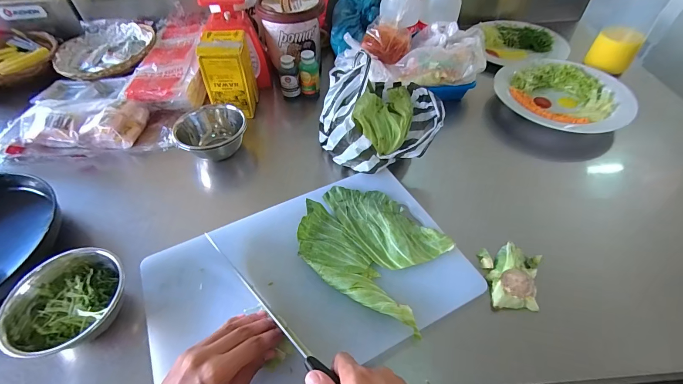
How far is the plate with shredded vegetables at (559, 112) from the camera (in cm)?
59.3
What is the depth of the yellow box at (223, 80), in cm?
55.9
